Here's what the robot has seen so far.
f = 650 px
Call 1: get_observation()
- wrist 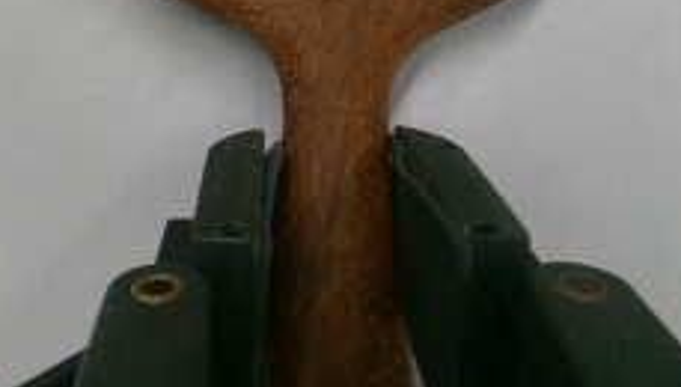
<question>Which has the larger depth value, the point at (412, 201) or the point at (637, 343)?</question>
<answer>point at (412, 201)</answer>
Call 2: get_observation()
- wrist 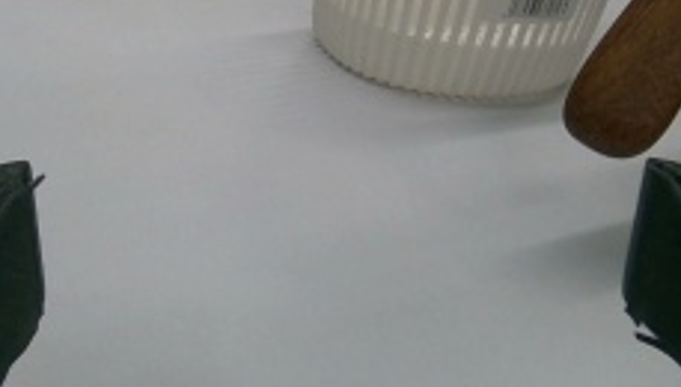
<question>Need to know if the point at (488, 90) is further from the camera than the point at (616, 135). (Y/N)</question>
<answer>Y</answer>
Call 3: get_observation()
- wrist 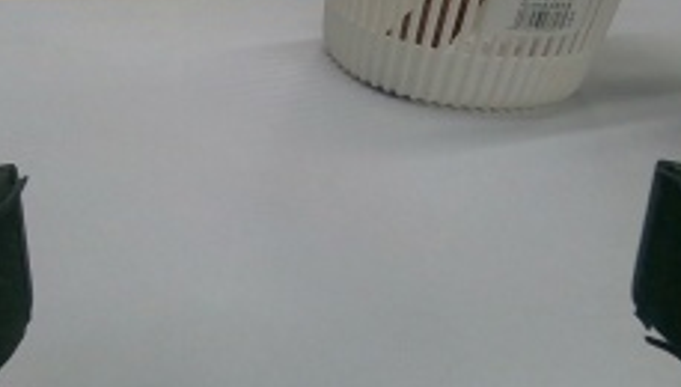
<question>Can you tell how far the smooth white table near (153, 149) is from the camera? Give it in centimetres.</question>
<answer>25.6</answer>
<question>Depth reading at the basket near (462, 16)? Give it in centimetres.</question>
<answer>29.5</answer>
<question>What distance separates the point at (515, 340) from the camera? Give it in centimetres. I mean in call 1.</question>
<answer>7.3</answer>
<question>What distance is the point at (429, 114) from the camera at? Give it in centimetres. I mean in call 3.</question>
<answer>32.2</answer>
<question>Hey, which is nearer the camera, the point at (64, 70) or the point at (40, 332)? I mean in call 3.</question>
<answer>point at (40, 332)</answer>
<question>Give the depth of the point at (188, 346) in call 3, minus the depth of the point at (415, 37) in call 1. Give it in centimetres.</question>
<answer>8.5</answer>
